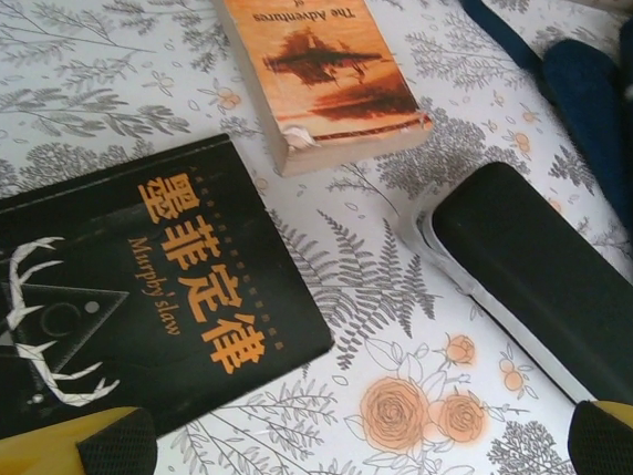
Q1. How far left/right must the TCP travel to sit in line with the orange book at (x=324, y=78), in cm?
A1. I need to move sideways to line up with the orange book at (x=324, y=78), and the move is 2.2 cm to the left.

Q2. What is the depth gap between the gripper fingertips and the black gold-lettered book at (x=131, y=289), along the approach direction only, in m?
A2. The approach depth from the fingertips to the black gold-lettered book at (x=131, y=289) is about 0.123 m.

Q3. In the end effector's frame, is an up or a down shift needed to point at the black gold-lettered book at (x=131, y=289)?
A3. In the gripper's own frame, pointing straight at the black gold-lettered book at (x=131, y=289) requires the gripper to move down.

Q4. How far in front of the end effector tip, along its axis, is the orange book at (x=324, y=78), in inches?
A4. In the gripper's forward direction, the gap from the tips to the orange book at (x=324, y=78) measures 9.3 in.

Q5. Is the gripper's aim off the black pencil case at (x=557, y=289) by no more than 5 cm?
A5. no

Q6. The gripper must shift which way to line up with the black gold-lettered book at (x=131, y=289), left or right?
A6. Horizontally, the black gold-lettered book at (x=131, y=289) is offset from the gripper to the left.

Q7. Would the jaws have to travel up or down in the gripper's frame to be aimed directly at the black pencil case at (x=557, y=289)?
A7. In the gripper's frame, pointing straight at the black pencil case at (x=557, y=289) requires the gripper to move down.

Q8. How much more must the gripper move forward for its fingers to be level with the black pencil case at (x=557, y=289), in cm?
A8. Along where the gripper points, the separation between its tips and the black pencil case at (x=557, y=289) is 14.3 cm.

